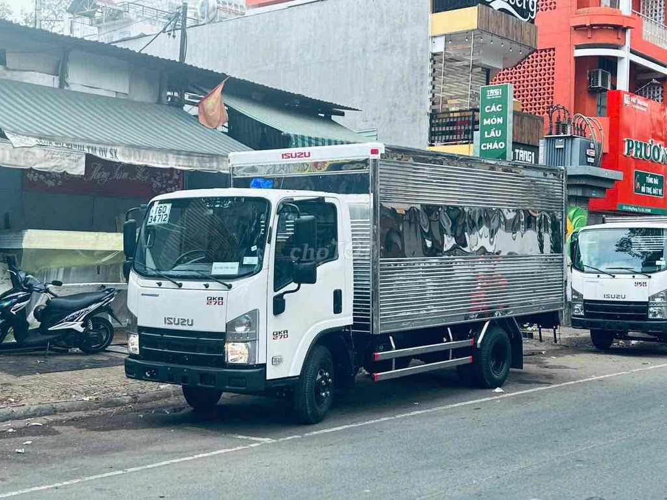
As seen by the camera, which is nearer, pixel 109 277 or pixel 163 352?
pixel 163 352

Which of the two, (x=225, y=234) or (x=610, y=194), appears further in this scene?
(x=610, y=194)

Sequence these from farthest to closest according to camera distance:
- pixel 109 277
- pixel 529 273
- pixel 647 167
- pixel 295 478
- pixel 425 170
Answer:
pixel 647 167 > pixel 109 277 > pixel 529 273 > pixel 425 170 > pixel 295 478

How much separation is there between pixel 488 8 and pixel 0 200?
547 inches

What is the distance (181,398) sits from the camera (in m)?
10.7

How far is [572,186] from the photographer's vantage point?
73.3 feet

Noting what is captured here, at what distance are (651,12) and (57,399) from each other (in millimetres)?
29762

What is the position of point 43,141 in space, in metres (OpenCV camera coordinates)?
(-4.02, -1.50, 11.91)

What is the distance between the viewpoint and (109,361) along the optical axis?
1233 centimetres

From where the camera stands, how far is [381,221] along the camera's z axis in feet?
31.2

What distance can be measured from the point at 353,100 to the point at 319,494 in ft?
65.0

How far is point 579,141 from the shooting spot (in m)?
23.3

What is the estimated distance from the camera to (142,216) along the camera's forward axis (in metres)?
9.46

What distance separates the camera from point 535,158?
24.6 m

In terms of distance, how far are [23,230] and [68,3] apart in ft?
130

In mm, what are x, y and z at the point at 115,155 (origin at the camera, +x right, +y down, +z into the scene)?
(-3267, -1418, 12905)

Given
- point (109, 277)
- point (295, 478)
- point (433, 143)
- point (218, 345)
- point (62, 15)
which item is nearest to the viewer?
point (295, 478)

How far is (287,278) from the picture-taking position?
28.0 ft

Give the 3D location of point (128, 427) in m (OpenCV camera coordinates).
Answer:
(-2.14, 1.86, 9.00)

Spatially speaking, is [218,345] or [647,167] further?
[647,167]

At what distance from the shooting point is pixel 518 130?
23.8 meters

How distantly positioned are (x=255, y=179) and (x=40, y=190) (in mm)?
5759

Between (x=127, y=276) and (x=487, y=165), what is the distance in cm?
493
